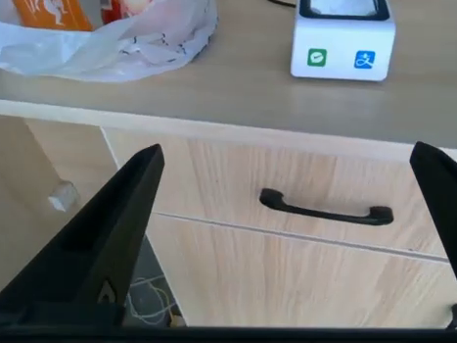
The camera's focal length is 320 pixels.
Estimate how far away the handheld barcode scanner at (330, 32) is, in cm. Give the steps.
Real span ~ 8.5 cm
Edge pixels: (294, 31), (394, 36)
Span in the image = sqrt((394 - 294)**2 + (36 - 31)**2) = 100 px
Depth = focal length * real span / span in the image = 320 * 8.5 / 100 = 27.2 cm
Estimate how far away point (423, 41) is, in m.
0.379
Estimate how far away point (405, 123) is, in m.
0.275
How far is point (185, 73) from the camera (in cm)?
32.1
